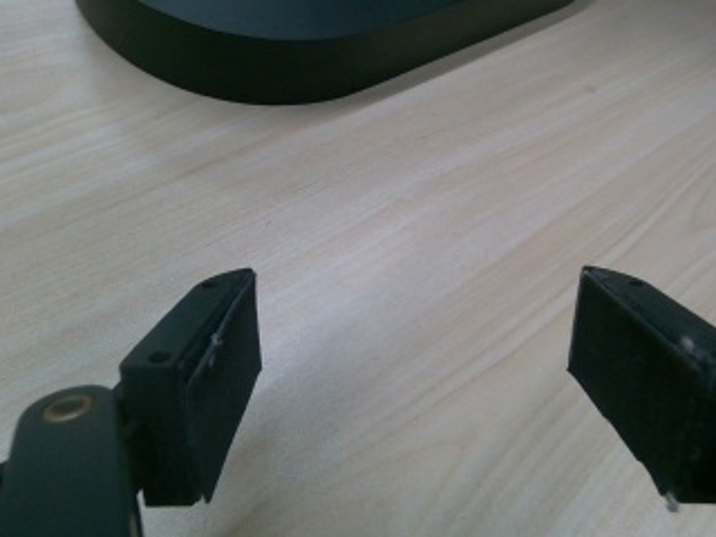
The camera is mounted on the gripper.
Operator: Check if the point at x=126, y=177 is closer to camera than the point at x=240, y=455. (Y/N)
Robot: N
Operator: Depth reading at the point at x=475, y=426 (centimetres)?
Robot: 14.3 cm
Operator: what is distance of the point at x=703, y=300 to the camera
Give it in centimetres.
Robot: 18.2 cm
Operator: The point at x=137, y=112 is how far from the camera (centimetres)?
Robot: 17.2 cm
